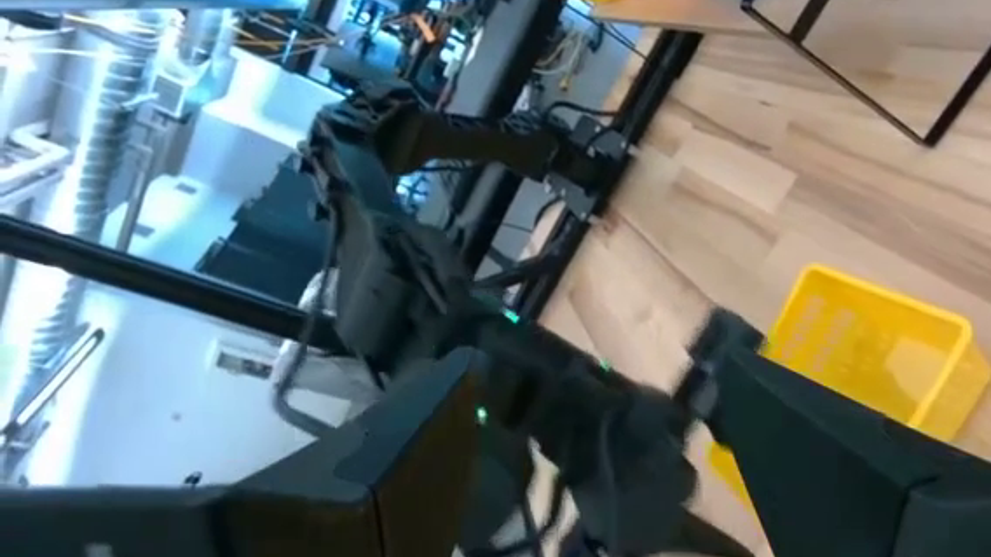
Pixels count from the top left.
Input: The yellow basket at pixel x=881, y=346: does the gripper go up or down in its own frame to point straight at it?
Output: down
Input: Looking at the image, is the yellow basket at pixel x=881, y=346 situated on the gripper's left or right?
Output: right
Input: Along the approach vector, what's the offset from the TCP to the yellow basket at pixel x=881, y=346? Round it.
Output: 23 centimetres
